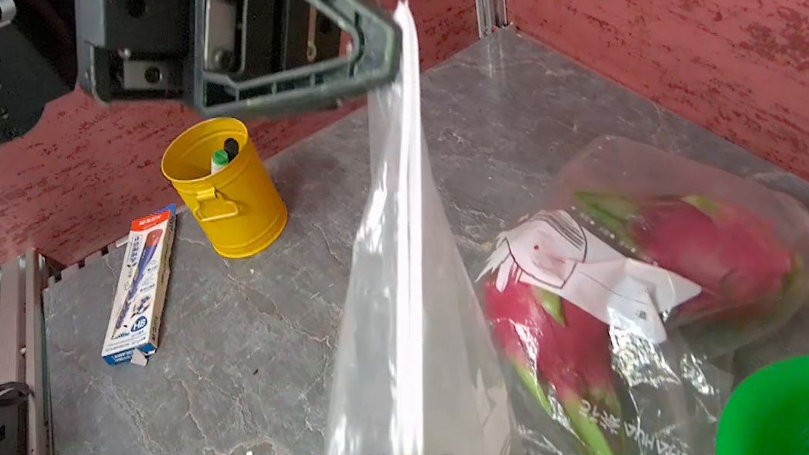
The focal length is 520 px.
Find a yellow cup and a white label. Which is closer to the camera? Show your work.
Yellow cup: pixel (238, 208), depth ≈ 53.5 cm
White label: pixel (550, 253), depth ≈ 38.9 cm
Compare the depths: 38.9 < 53.5
Closer to the camera: white label
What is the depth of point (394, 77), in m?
0.15
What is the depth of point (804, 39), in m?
0.46
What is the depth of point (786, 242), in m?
0.37
